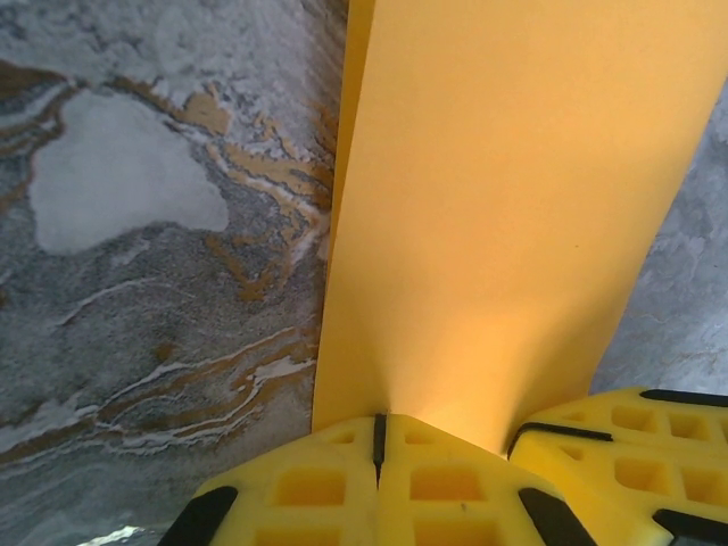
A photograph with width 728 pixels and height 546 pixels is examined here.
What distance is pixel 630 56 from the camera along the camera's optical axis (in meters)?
0.089

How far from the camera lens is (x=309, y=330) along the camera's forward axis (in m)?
0.075

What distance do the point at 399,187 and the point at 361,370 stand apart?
35 millimetres

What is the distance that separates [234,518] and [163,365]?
0.90 inches

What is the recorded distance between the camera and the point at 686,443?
0.105m

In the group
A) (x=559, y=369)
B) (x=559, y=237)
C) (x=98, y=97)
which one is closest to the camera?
(x=98, y=97)

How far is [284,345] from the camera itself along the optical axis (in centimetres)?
7.3

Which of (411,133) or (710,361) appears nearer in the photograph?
(411,133)

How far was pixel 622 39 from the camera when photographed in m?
0.086

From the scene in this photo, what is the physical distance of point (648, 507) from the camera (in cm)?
9.1

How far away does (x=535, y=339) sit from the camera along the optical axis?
0.110 meters

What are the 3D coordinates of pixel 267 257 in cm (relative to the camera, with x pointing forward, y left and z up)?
(6.6, 1.5, 0.2)

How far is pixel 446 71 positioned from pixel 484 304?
47 mm

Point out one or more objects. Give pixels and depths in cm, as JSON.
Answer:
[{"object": "paper", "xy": [512, 205], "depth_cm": 8.8}]

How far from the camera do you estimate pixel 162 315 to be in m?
0.061

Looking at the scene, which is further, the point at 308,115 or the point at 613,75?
the point at 613,75

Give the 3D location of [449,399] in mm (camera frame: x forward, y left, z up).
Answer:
(101, -18, -29)

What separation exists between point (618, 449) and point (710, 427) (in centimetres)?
2.5
